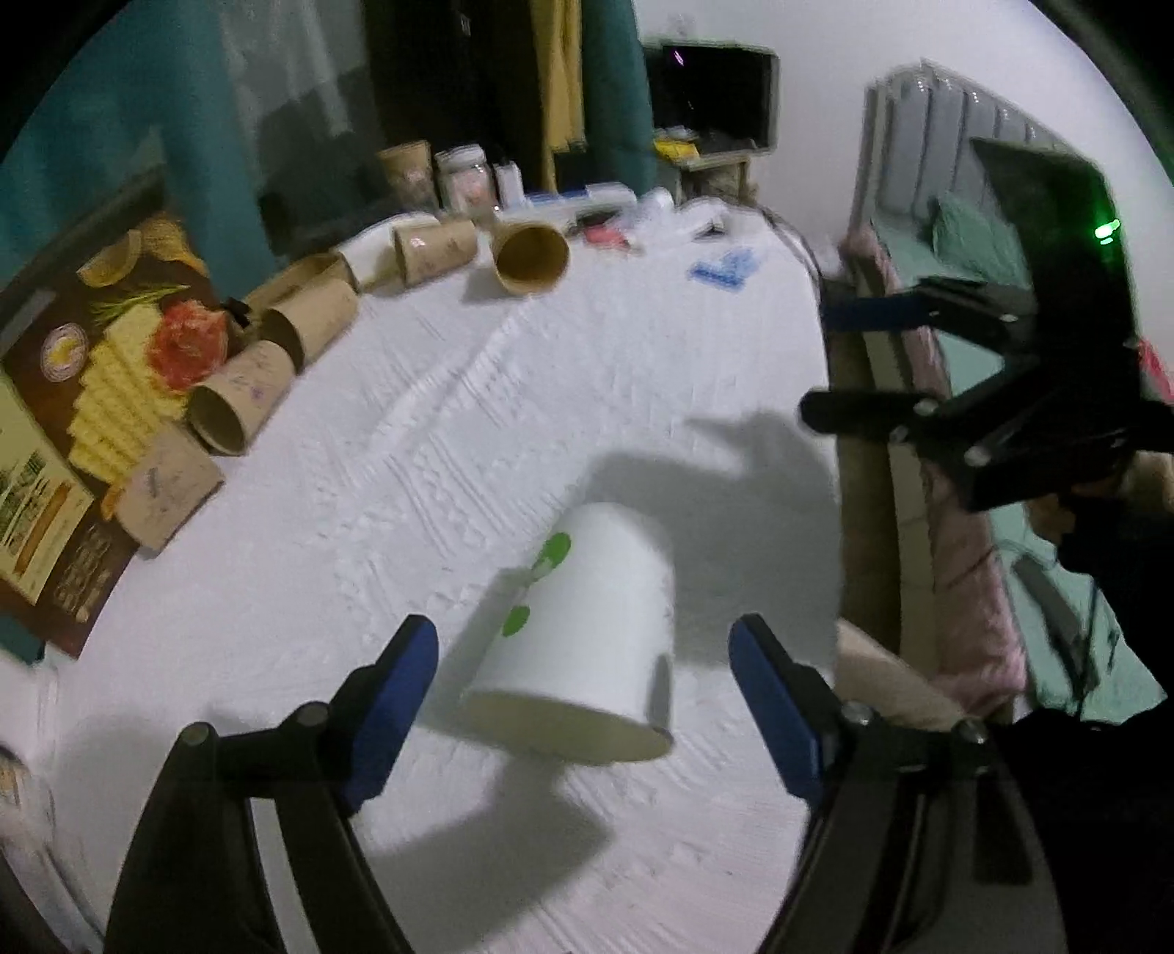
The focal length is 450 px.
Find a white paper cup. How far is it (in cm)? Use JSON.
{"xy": [572, 680], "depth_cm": 11.2}
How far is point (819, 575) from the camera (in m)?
0.202
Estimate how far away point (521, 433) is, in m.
0.276
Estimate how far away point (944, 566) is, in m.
0.585
